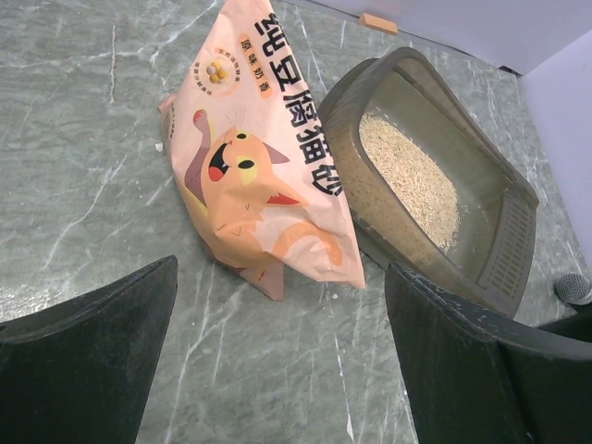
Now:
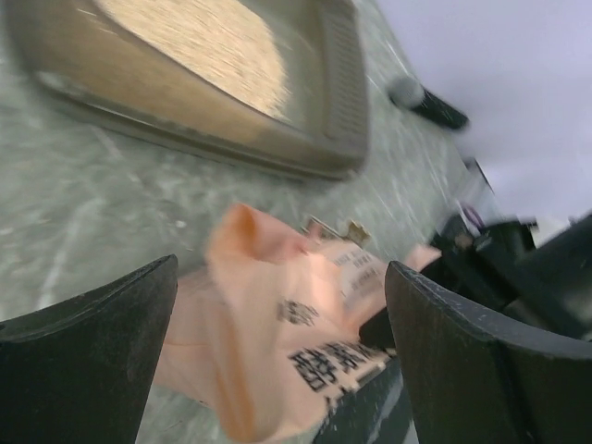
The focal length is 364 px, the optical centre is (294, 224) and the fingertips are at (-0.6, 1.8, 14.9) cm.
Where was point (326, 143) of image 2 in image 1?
[476, 289]
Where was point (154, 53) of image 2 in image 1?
[377, 175]
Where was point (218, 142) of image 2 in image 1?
[391, 249]
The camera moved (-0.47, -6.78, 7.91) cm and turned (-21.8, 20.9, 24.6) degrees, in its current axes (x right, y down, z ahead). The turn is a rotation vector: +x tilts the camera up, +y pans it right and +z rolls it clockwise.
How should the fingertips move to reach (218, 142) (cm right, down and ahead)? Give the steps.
Match in image 1: (391, 249)
Lens distortion: small
With the camera's turn undone = (391, 249) rotated by (21.8, -20.9, -24.6) degrees = (231, 95)
Disparity in y = 95 - 142 = -47 px
Pixels from centre = 95 - 224 = -129 px
Depth = (focal length × move down - pixels from centre × move ahead) / disparity = (364 × (-6.78) - (-129) × 7.91) / (-47) = (-2467.92 - (-1020.39)) / (-47) = -1447.53 / (-47) = 30.8 cm
Right of the camera = (x - centre x) × depth / focal length = (218 - 294) × 30.8 / 364 = -6.4 cm
Down from the camera = (y - centre y) × depth / focal length = (142 - 224) × 30.8 / 364 = -6.9 cm
From the fingertips = (right, down, depth) - fingertips = (-6.4, -6.9, 30.8) - (-0.6, 1.8, 14.9) = (-5.8, -8.7, 15.9) cm
Between the fingers? no
